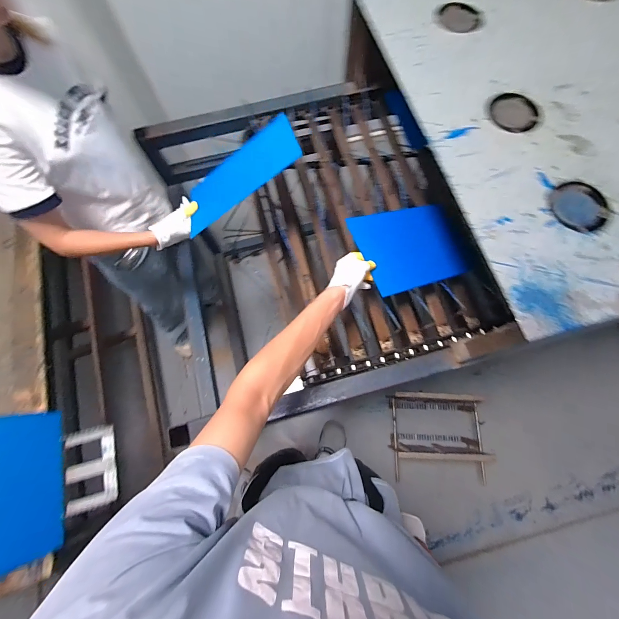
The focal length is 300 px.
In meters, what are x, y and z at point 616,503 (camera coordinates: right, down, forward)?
(1.461, 0.923, 1.425)

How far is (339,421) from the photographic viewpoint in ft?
4.872

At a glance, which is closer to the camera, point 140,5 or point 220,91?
point 140,5

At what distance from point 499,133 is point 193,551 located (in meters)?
0.784

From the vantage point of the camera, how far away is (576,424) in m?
1.516

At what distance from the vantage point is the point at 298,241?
2.621 ft

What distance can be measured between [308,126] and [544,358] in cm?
163.9

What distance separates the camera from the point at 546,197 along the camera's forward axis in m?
0.536

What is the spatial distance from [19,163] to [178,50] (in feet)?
4.808

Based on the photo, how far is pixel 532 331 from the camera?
469 mm

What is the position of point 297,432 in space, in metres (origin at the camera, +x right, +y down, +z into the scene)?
(-0.058, 0.606, 1.479)

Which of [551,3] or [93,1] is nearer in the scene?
[551,3]

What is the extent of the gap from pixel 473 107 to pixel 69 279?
1.823 meters

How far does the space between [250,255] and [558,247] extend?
4.551ft

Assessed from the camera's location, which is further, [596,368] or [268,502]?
[596,368]

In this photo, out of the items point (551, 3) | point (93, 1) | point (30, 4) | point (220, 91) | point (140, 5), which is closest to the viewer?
point (551, 3)

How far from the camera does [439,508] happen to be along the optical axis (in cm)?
141.7

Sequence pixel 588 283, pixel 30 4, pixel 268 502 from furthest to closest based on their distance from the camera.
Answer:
pixel 30 4, pixel 588 283, pixel 268 502

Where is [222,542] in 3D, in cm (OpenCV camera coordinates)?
(-7.7, 20.5, 26.4)

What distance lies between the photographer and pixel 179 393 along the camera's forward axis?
1.544m

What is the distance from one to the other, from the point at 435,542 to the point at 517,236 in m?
1.509

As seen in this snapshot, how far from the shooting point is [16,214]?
1.986 ft

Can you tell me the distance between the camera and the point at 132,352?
58.60 inches
